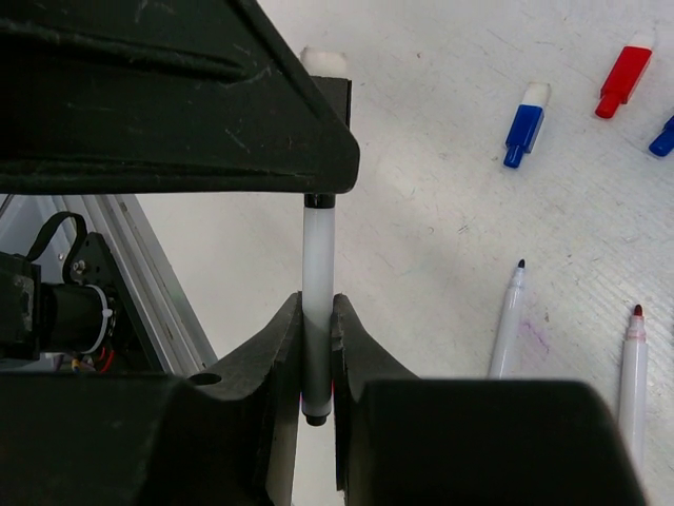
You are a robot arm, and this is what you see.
the depth at point (x=220, y=122)?
Options: 6 centimetres | 8 centimetres
Answer:
8 centimetres
Compare the depth of point (x=445, y=98) and point (x=229, y=221). Which is farther?
Options: point (x=229, y=221) | point (x=445, y=98)
Answer:
point (x=229, y=221)
What is the true 3D distance from point (x=510, y=108) to point (x=216, y=265)?
Options: 12 centimetres | 25 centimetres | 6 centimetres
Answer:
25 centimetres
How much farther than point (x=510, y=108) is point (x=216, y=265) from the camera?
Options: 10 centimetres | 5 centimetres
Answer:
10 centimetres
